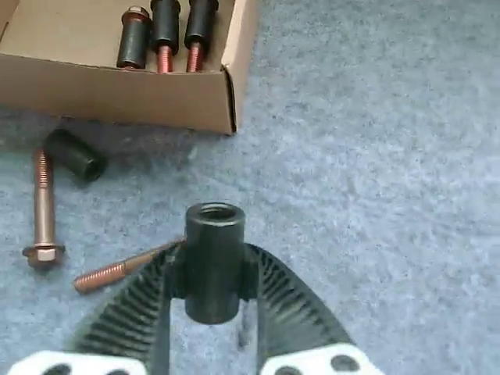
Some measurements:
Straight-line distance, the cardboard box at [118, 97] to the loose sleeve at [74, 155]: 4 cm.
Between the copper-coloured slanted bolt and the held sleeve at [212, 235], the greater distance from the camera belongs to the copper-coloured slanted bolt.
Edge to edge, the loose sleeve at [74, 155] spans 2 cm.
